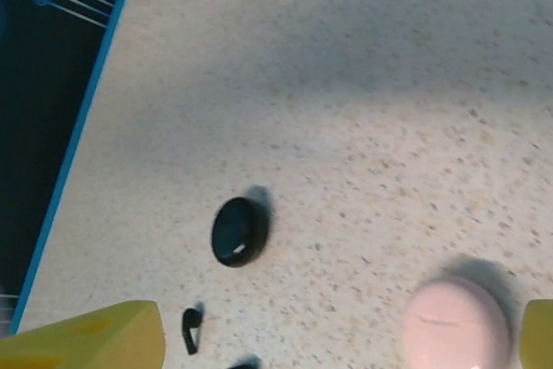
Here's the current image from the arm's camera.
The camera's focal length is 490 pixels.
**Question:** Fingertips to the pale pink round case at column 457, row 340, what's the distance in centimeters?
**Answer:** My estimate: 12.7 cm.

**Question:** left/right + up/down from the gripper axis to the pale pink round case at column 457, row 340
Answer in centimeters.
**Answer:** You'd move 5.0 cm right and 8.9 cm down.

